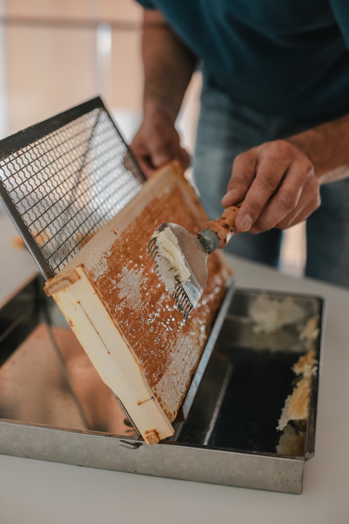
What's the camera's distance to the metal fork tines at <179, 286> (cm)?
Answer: about 65.8 cm
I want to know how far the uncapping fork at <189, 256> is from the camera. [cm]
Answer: about 66.3 cm
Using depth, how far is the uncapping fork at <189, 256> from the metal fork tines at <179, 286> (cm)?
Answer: about 3.1 cm
